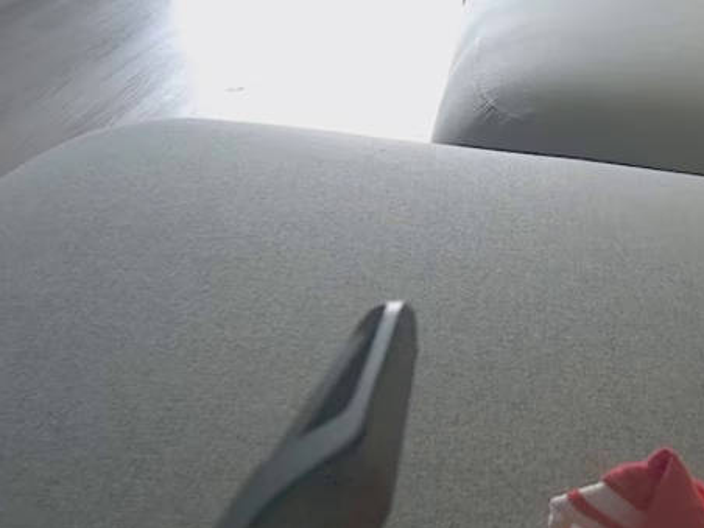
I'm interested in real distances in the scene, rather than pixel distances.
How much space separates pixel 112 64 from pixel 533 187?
1341mm

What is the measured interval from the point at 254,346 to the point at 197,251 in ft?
0.26

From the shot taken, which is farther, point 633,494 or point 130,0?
point 130,0

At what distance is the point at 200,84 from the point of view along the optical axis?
1555mm

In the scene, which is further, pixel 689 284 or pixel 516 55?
pixel 516 55

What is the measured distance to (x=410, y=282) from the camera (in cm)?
34.3

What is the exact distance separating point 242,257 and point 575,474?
0.604 ft

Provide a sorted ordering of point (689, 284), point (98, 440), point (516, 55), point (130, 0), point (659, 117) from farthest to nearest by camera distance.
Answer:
point (130, 0)
point (516, 55)
point (659, 117)
point (689, 284)
point (98, 440)

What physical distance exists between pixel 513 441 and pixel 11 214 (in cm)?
27.9

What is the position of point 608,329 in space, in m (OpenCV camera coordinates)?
(0.108, 0.028, 0.312)

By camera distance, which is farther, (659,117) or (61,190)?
(659,117)

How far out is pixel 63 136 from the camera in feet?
4.41

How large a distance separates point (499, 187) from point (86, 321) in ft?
0.72

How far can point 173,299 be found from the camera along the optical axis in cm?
34.0

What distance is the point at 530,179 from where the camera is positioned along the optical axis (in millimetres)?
450

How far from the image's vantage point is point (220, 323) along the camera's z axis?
323 millimetres

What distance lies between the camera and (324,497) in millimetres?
78

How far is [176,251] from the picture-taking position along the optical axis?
0.37 metres

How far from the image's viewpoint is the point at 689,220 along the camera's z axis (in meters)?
0.40

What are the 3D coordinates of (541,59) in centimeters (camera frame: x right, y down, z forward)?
(17.9, -19.8, 71.5)

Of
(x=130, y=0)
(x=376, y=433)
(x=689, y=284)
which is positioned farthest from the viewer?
(x=130, y=0)

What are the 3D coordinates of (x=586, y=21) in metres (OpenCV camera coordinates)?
(0.255, -0.272, 0.811)

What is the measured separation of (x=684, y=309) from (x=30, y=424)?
0.838 ft
